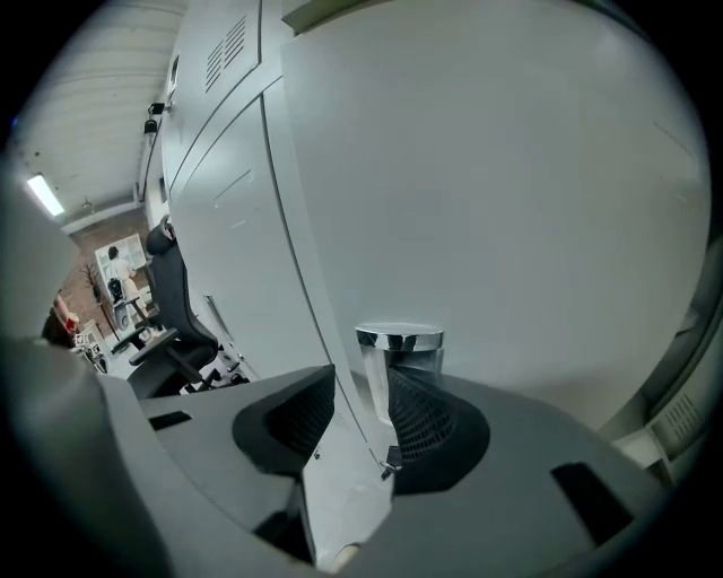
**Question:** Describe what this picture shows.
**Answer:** A gripper with two dark, ridged fingers reaches toward a shiny metal handle on a pale grey cabinet, with a black office chair and a cluttered room in the background.

**Question:** camera to the point at (386, 201) distance pls
Reply in plain English.
**Answer:** The estimated depth of the point at (386, 201) from the camera is 67 millimeters.

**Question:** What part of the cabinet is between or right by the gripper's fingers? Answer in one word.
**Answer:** Handle

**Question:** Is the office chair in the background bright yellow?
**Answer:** No, the office chair is black.

**Question:** Calculate the distance from the point at (511, 326) to the locker door seen at (497, 192). Reply in plain English.
**Answer:** The actual distance between the point at (511, 326) and the locker door seen at (497, 192) is close to 62 millimeters.

**Question:** Seen from the camera, which is farther off, the locker door seen at (497, 192) or the point at (306, 175)? Reply in plain English.
**Answer:** Depth comparison of the locker door seen at (497, 192) and the point at (306, 175): the farther is the point at (306, 175).

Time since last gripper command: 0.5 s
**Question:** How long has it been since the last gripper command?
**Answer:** 0.5 seconds

